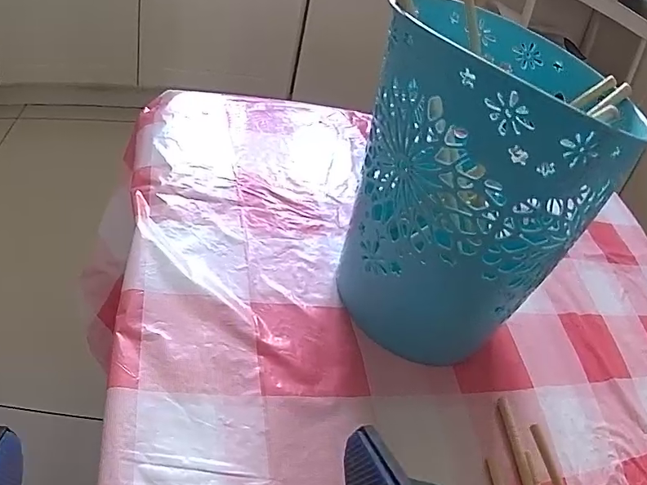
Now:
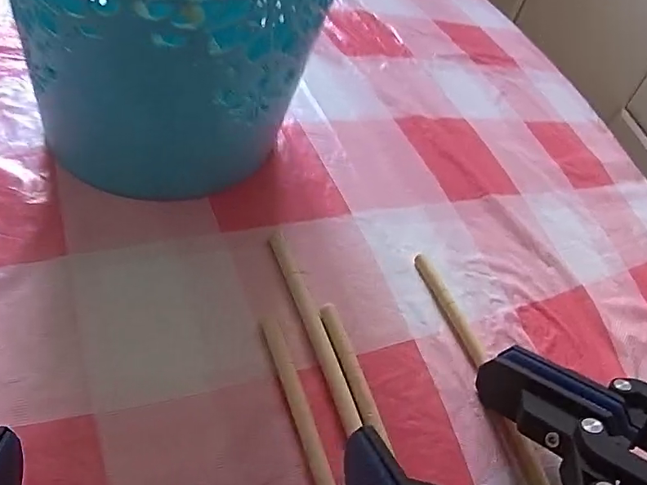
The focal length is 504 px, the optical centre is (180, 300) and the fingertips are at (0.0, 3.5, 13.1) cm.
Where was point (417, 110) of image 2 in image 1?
[572, 308]
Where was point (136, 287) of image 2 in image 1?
[415, 425]
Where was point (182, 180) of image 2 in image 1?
[443, 354]
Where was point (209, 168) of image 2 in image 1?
[461, 348]
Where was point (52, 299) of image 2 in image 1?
[363, 426]
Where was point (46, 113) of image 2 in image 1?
[345, 279]
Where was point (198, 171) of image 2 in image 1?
[456, 349]
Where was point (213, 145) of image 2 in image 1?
[473, 336]
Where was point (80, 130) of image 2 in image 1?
[383, 305]
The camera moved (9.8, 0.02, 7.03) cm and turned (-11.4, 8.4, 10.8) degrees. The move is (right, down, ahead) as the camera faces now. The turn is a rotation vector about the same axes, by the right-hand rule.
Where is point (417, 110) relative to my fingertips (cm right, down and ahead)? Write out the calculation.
Same point in image 1: (572, 308)
Lens distortion: too large to triangulate
Depth by eye ≈ 23.2 cm
Right of the camera ≈ 12.6 cm
Down from the camera ≈ -10.1 cm
From the fingertips = (right, down, depth) − fingertips = (12.6, -10.1, 23.2) − (0.0, 3.5, 13.1) = (12.6, -13.6, 10.1) cm
Is that point where the fingertips would close? no
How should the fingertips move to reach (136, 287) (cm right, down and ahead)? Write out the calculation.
Same point in image 1: (415, 425)
Lens distortion: too large to triangulate
Depth by eye ≈ 16.5 cm
Right of the camera = (x − centre x) × depth ÷ focal length = (136 − 180) × 16.5 ÷ 504 = -1.4 cm
Down from the camera = (y − centre y) × depth ÷ focal length = (287 − 300) × 16.5 ÷ 504 = -0.4 cm
From the fingertips = (right, down, depth) − fingertips = (-1.4, -0.4, 16.5) − (0.0, 3.5, 13.1) = (-1.4, -3.9, 3.4) cm
Is that point where the fingertips would close? no
